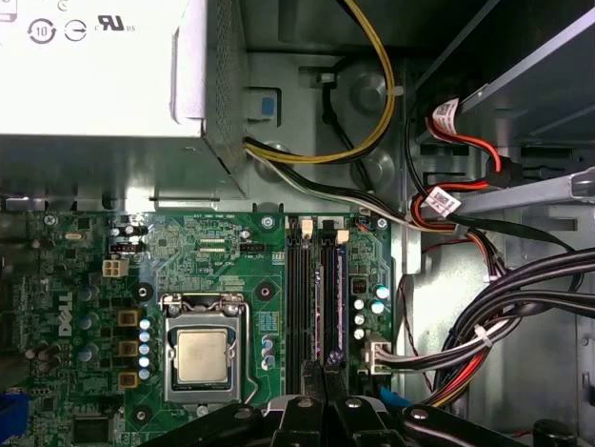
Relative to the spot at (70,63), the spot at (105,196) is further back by 14.1 centimeters.
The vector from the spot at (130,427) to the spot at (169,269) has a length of 9.9 centimeters.
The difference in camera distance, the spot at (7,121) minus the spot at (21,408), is -12.6 centimeters.
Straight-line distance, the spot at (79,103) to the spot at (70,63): 1.0 centimeters.
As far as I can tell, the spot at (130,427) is 22.7 centimeters from the camera.
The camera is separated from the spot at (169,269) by 23.3 centimeters.
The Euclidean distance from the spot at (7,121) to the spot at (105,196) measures 15.0 centimeters.
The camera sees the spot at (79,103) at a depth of 9.5 centimeters.
